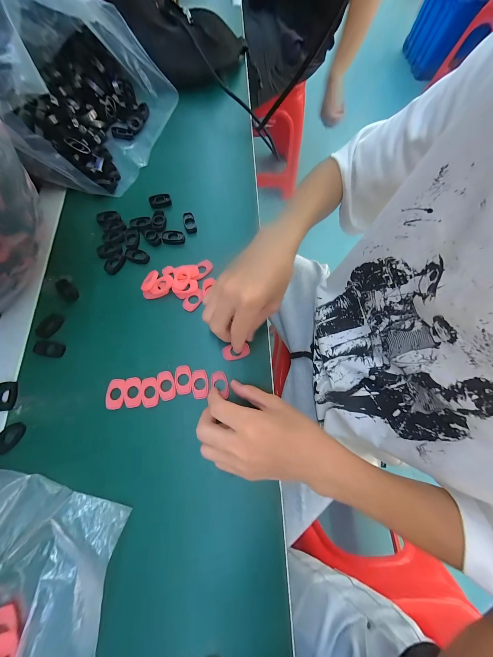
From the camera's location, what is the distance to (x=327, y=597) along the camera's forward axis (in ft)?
1.152

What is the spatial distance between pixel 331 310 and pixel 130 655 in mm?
453

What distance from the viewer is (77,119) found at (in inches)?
12.82

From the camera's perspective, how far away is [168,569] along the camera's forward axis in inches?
9.97

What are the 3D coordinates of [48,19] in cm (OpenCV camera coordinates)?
(-27.4, -42.8, 29.2)

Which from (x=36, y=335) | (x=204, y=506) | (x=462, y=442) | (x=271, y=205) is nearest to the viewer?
(x=462, y=442)

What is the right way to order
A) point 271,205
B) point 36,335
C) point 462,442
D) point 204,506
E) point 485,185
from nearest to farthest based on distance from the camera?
point 485,185
point 462,442
point 36,335
point 204,506
point 271,205

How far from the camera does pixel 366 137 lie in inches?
10.59

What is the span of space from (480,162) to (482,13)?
234.1cm

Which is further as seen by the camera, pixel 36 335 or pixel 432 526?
pixel 36 335

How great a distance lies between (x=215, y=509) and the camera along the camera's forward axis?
0.318 metres

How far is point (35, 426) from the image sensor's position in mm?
227

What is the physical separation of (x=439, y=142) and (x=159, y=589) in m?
0.536

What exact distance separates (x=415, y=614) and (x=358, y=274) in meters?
0.623

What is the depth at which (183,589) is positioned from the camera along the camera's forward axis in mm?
241

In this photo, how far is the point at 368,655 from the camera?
0.294m

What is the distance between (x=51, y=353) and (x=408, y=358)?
1.427 feet

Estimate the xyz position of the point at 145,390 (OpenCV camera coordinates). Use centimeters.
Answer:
(-11.4, 7.0, 23.9)

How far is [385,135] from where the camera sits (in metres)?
0.246

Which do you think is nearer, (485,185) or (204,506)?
(485,185)

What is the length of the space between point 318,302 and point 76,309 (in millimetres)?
368

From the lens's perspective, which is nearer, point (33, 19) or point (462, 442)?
point (462, 442)

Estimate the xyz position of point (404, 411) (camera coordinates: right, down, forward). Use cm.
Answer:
(21.2, 11.1, 28.3)
